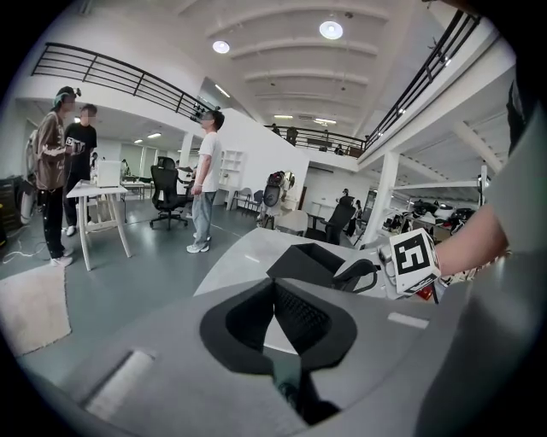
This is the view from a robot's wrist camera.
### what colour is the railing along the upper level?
Black

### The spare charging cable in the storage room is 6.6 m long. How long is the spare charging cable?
The spare charging cable is 6.6 m long.

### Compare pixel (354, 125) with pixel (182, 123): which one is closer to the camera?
pixel (182, 123)

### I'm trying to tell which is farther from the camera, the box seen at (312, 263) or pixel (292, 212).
pixel (292, 212)

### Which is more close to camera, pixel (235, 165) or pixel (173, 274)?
pixel (173, 274)

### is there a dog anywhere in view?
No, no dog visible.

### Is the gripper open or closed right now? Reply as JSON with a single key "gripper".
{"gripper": "open"}

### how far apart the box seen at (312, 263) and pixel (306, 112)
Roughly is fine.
907 cm

